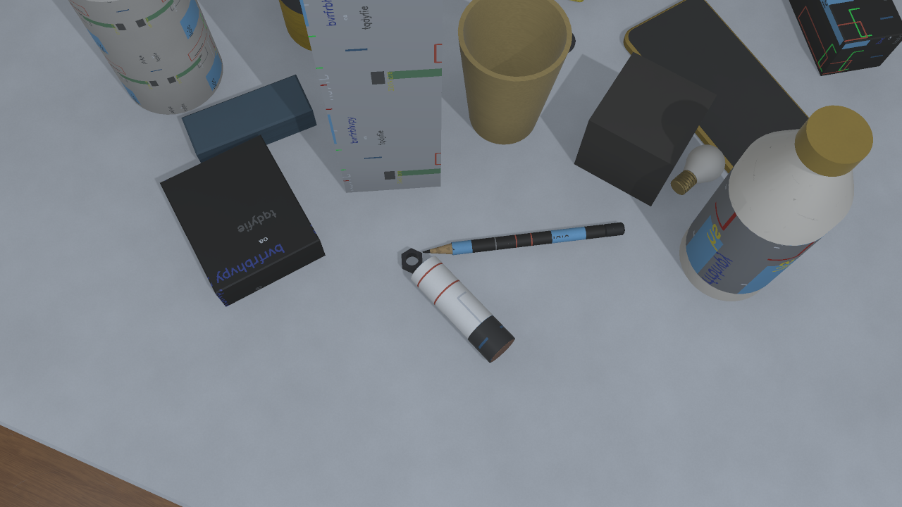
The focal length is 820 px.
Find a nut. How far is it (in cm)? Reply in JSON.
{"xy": [411, 254], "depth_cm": 51.1}
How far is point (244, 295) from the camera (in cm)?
50.1
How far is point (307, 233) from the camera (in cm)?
49.0
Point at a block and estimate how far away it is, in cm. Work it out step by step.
Pixel: (251, 118)
Edge pixels: (191, 143), (307, 99)
Size in the image = √((307 - 191)² + (143 - 99)²) = 124 px
True size ≈ 7.8 cm
Depth = focal length × true size / size in the image = 820 × 7.8 / 124 = 51.6 cm
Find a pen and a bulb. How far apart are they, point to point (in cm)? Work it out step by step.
Pen: at (530, 239), depth ≈ 51.2 cm
Bulb: at (700, 168), depth ≈ 51.8 cm
Offset in the image plane ≈ 11.7 cm
Depth offset = 51.8 - 51.2 = 0.6 cm
Total distance = √(offset in the image plane² + depth offset²) = √(11.7² + 0.6²) = 11.7 cm
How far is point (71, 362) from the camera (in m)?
0.49
